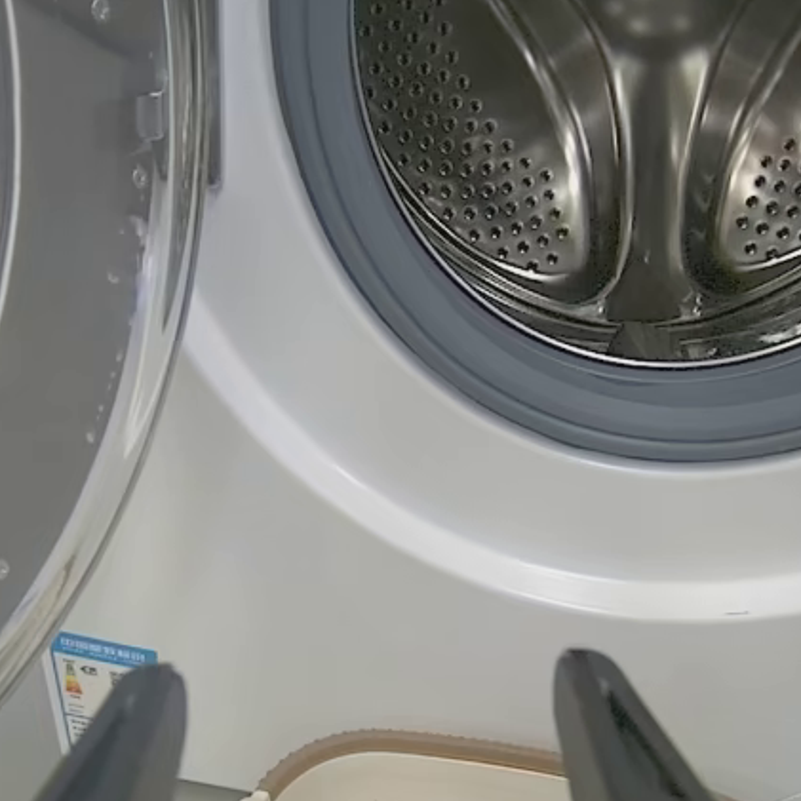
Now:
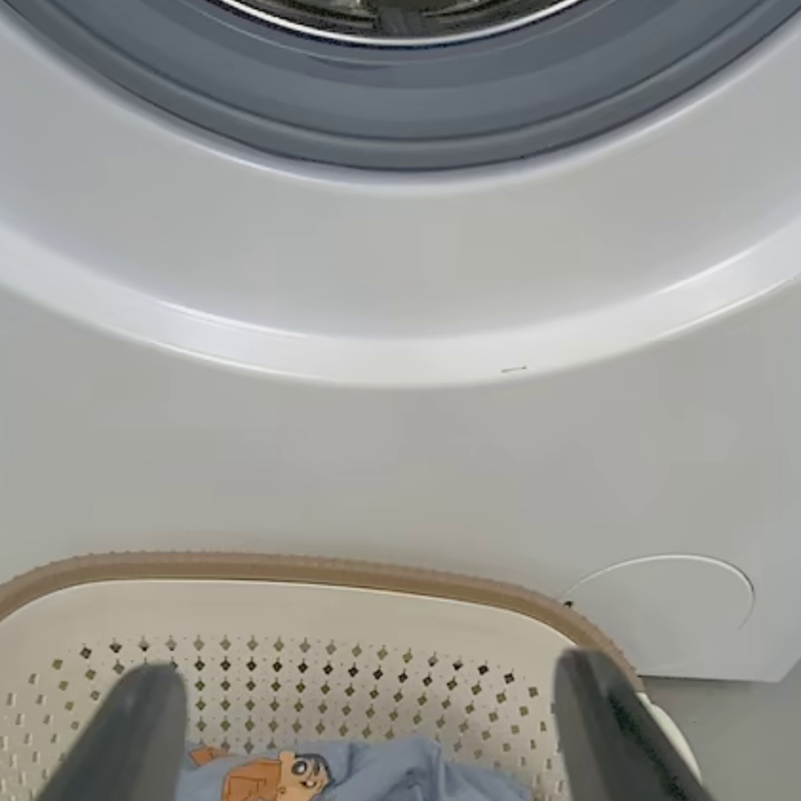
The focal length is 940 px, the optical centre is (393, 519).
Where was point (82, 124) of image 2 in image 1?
[432, 410]
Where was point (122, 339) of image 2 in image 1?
[430, 561]
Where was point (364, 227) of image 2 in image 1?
[626, 494]
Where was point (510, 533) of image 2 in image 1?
[718, 752]
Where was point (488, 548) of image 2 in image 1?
[696, 764]
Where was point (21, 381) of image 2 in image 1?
[346, 584]
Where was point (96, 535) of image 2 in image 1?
[367, 712]
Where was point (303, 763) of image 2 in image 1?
out of view
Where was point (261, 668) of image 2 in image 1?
out of view
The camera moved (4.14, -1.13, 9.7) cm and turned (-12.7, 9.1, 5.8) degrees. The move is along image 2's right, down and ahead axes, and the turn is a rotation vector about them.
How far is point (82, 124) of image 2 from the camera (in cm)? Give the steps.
Match in image 1: (432, 410)
Lens distortion: small
Without the rotation = (432, 410) rotated by (12.7, -9.1, -5.8) degrees = (257, 192)
Disparity in x = 257 − 82 = 175 px
Pixels from centre = 257 − 393 = -136 px
Depth = (focal length × move right − pixels from centre × move ahead) / disparity = (940 × 4.14 − (-136) × 9.7) / 175 = (3891.6 − (-1319.2)) / 175 = 5210.8 / 175 = 29.8 cm
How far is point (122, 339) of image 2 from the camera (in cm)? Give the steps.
Match in image 1: (430, 561)
Lens distortion: small
Without the rotation = (430, 561) rotated by (12.7, -9.1, -5.8) degrees = (273, 354)
Disparity in x = 273 − 122 = 151 px
Pixels from centre = 273 − 393 = -120 px
Depth = (focal length × move right − pixels from centre × move ahead) / disparity = (940 × 4.14 − (-120) × 9.7) / 151 = (3891.6 − (-1164)) / 151 = 5055.6 / 151 = 33.5 cm
